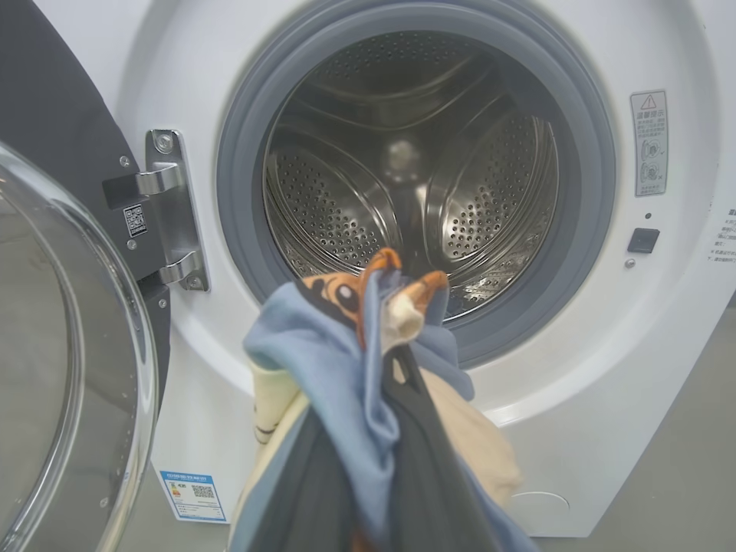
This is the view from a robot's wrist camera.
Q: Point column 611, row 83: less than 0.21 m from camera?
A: No.
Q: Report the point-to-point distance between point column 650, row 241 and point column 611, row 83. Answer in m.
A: ~0.141 m.
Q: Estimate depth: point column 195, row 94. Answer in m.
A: ~0.276 m.
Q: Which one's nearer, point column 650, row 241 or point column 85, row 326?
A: Point column 85, row 326.
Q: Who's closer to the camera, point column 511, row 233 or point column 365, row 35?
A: Point column 365, row 35.
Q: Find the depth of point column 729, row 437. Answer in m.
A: ~0.673 m.
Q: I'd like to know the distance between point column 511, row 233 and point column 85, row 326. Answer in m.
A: ~0.608 m.
